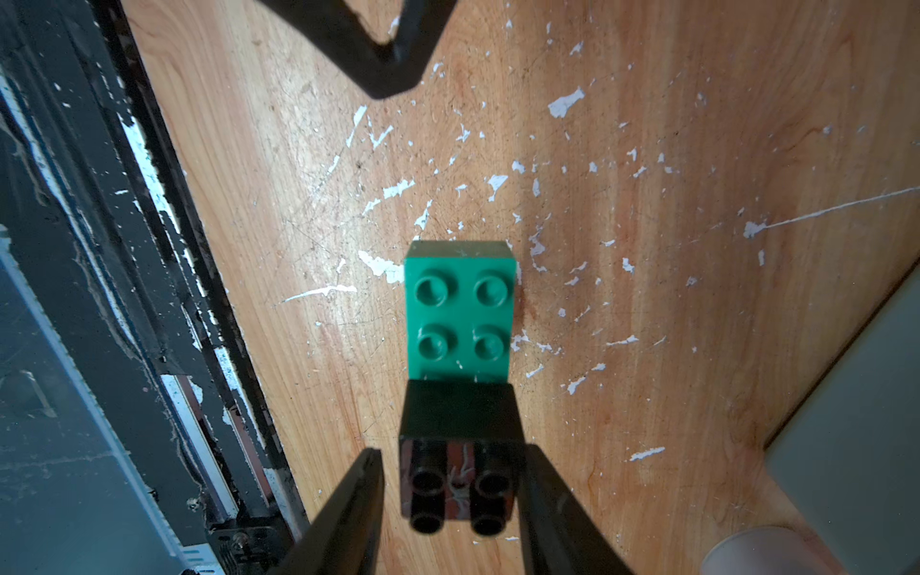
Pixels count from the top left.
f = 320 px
Before approaching the dark green brick at (460, 314), how far must I move horizontally and vertically to be lined up?
a: 0.2 centimetres right and 3.6 centimetres up
b: 0.2 centimetres right and 3.6 centimetres down
a

After going 4 centimetres forward, am I still short of the dark green brick at (460, 314)?
a: No
b: Yes
a

